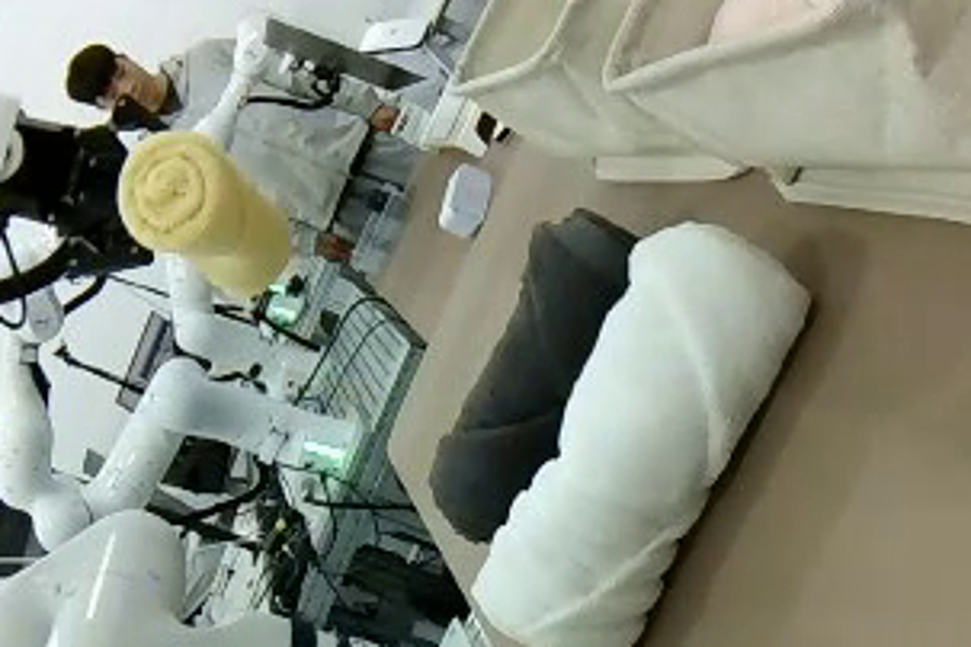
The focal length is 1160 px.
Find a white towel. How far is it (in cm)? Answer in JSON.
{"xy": [697, 337], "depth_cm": 49.3}
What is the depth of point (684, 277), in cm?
49.9
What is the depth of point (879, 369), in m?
0.461
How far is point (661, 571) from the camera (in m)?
0.541
